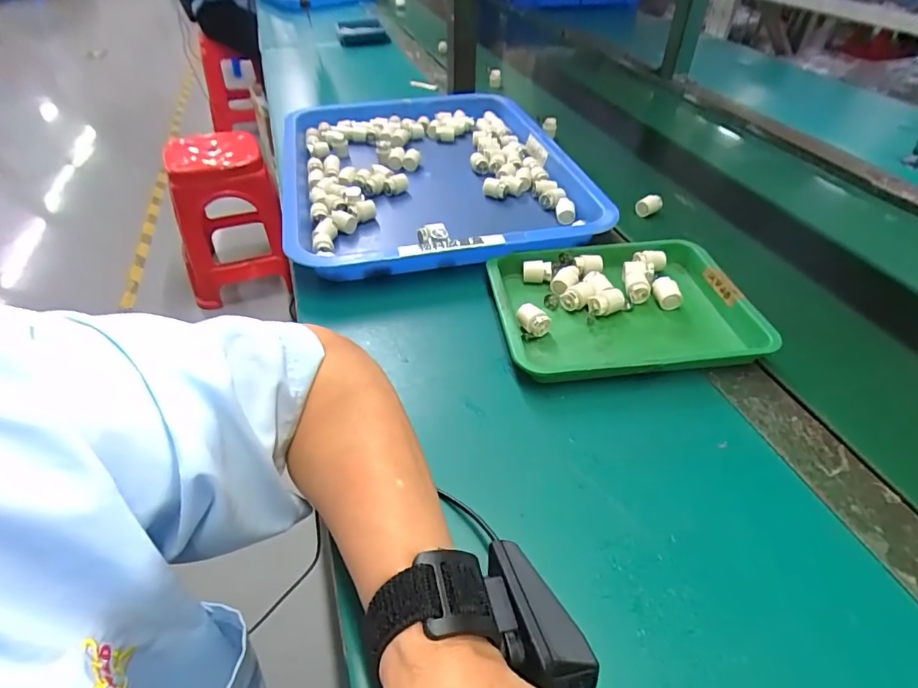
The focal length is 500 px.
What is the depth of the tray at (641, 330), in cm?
44.3
